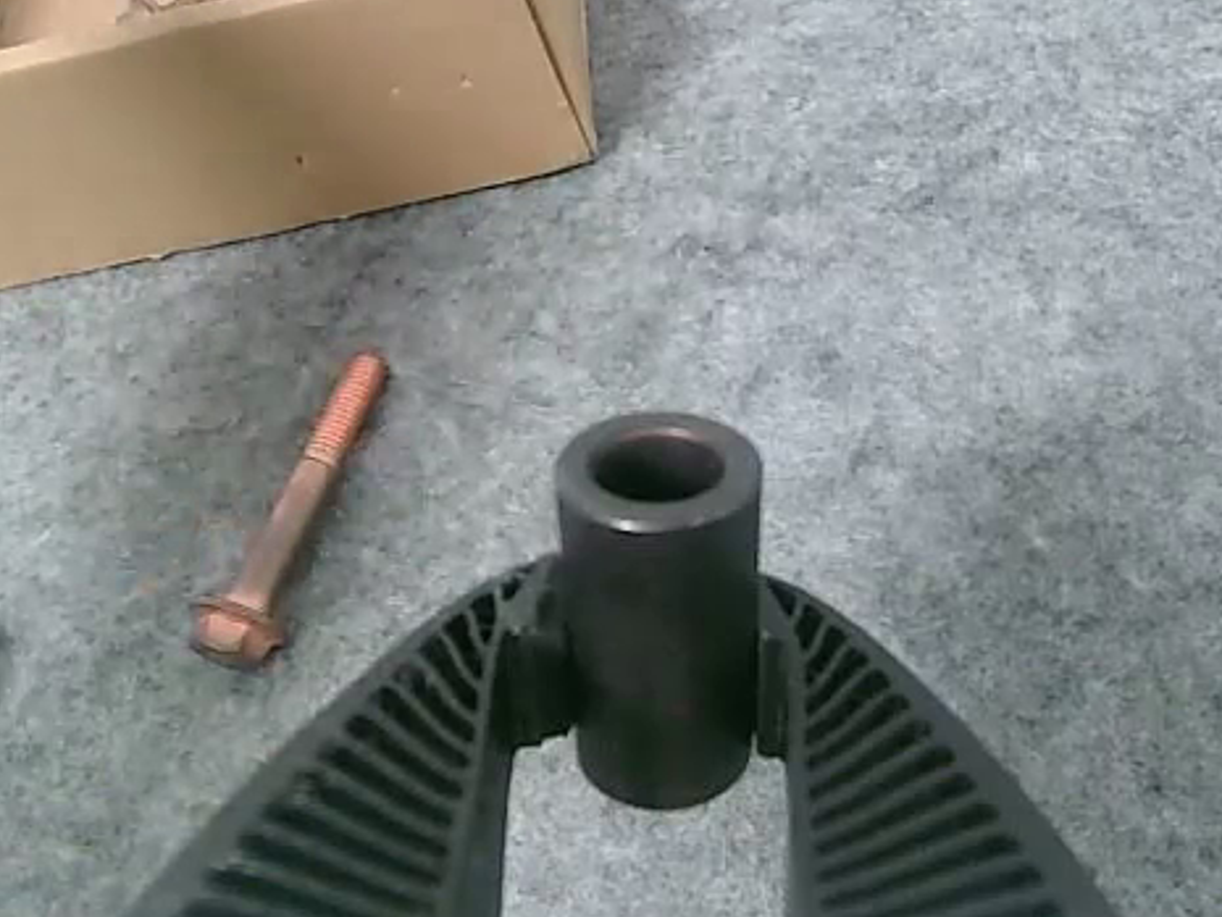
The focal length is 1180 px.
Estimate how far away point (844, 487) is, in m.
0.246
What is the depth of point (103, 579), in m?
0.266
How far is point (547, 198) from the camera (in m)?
0.297
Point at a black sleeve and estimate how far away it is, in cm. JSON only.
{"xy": [658, 603], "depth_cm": 11.4}
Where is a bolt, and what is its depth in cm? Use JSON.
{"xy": [290, 518], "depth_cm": 25.7}
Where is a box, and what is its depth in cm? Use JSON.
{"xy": [261, 90], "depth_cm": 26.3}
